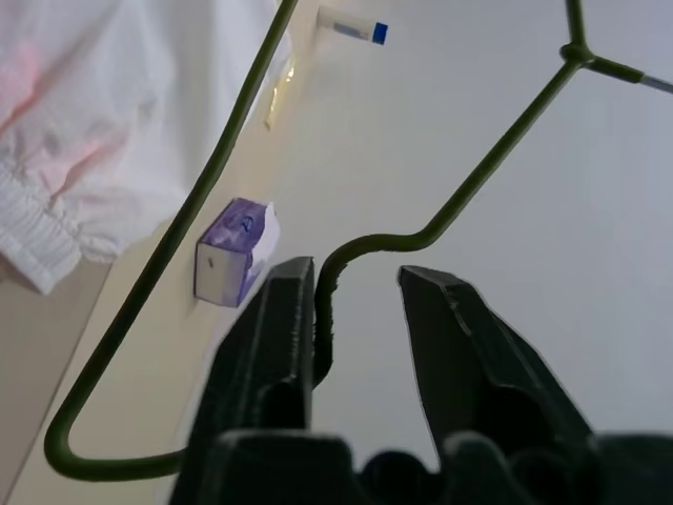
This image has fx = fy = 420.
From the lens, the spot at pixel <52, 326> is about 0.246 m away.
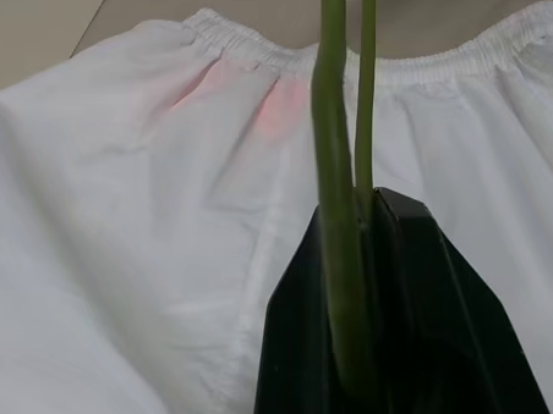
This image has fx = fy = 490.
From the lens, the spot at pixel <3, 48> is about 0.347 m away.
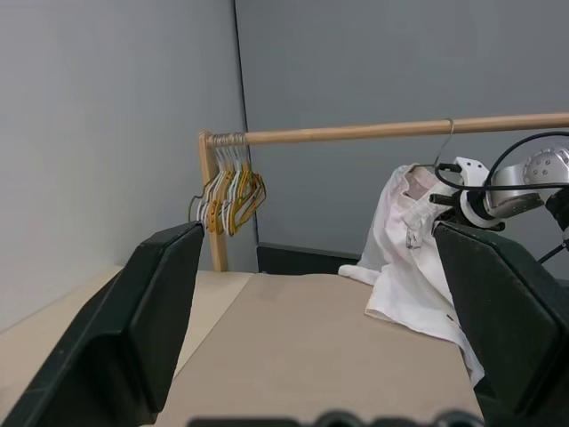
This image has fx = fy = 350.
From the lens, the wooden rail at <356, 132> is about 0.651 m away.
